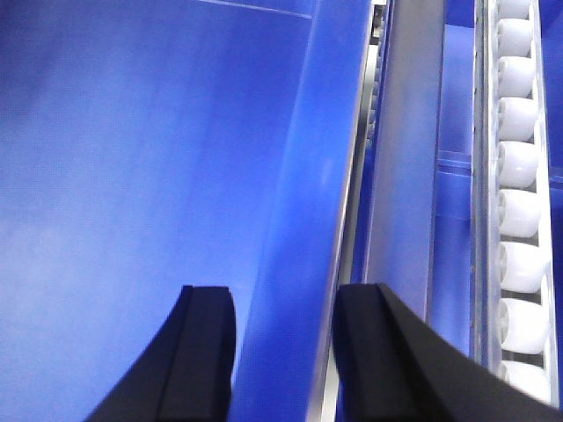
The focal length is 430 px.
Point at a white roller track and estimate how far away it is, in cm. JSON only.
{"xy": [519, 212], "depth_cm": 28.4}
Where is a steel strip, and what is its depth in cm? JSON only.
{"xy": [409, 149], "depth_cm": 25.2}
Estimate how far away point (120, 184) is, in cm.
27.2
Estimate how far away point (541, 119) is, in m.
0.312
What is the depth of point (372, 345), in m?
0.092
